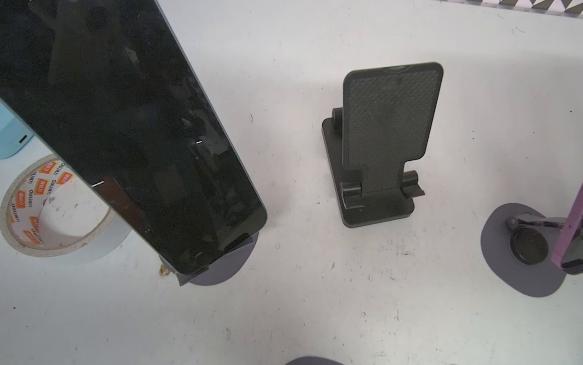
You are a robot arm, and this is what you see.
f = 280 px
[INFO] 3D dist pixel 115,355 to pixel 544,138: 47 cm
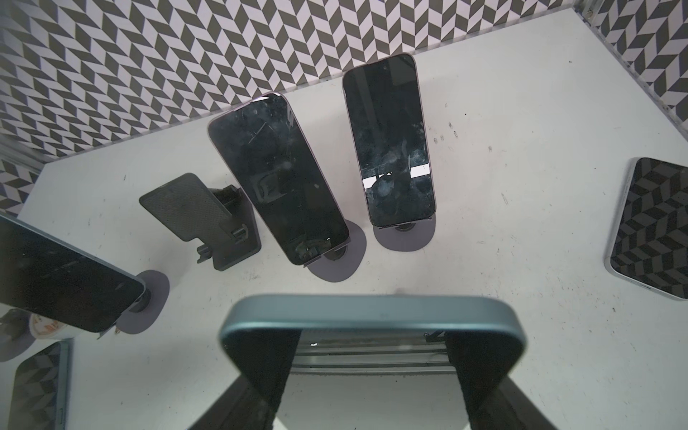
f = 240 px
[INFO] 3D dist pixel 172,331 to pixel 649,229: 58 cm
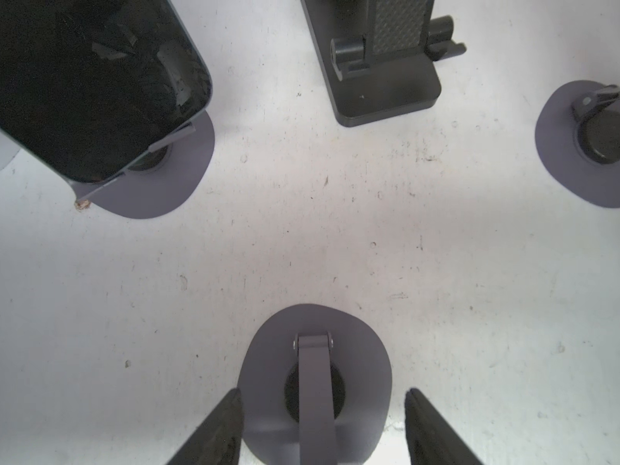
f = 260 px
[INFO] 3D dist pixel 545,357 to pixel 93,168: 25 cm
